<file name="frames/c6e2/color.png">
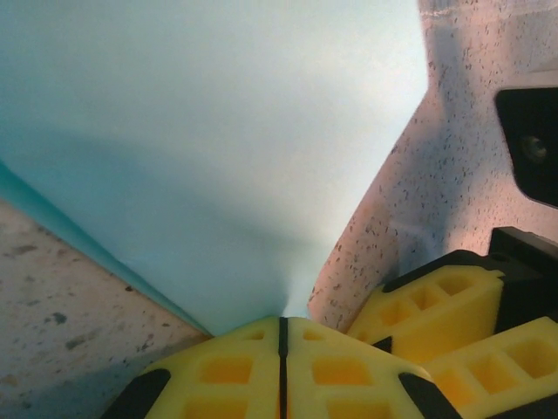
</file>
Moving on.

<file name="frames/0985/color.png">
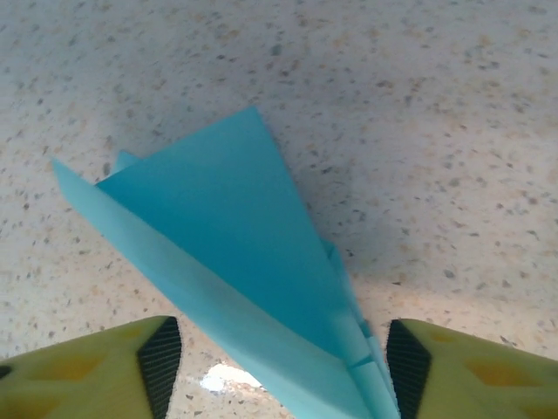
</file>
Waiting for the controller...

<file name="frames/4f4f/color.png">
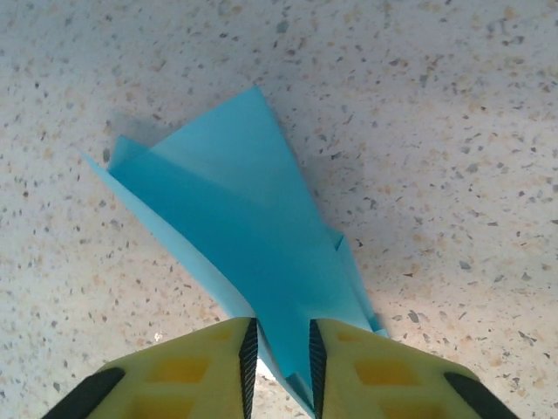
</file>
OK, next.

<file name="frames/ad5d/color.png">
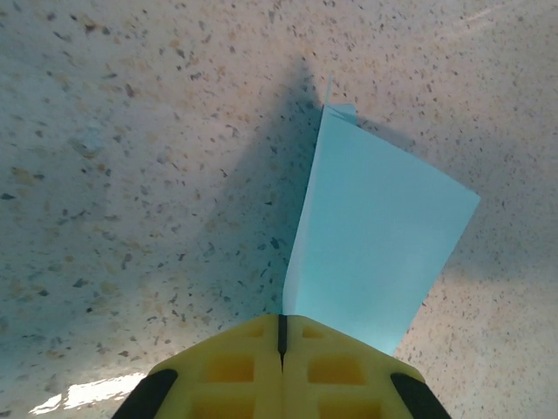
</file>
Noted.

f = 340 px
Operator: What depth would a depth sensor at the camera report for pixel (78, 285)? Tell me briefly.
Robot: The depth of pixel (78, 285) is 98 mm.
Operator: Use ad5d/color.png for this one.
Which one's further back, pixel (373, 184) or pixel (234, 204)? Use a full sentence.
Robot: Given pixel (373, 184) and pixel (234, 204), the farther one from the lens is pixel (373, 184).
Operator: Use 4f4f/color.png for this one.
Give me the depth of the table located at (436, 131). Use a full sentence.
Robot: The table located at (436, 131) appears at a camera distance of 120 mm.
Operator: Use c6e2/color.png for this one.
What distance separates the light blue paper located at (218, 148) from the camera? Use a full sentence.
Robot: The depth at the light blue paper located at (218, 148) is 72 mm.
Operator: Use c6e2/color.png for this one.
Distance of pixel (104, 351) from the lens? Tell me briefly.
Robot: Pixel (104, 351) appears at a camera distance of 64 mm.
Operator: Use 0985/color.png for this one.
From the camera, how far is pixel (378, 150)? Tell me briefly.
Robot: In camera coordinates, pixel (378, 150) has a depth of 131 mm.
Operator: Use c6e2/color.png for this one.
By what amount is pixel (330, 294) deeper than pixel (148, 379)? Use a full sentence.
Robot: The depth offset of pixel (330, 294) relative to pixel (148, 379) is 51 mm.
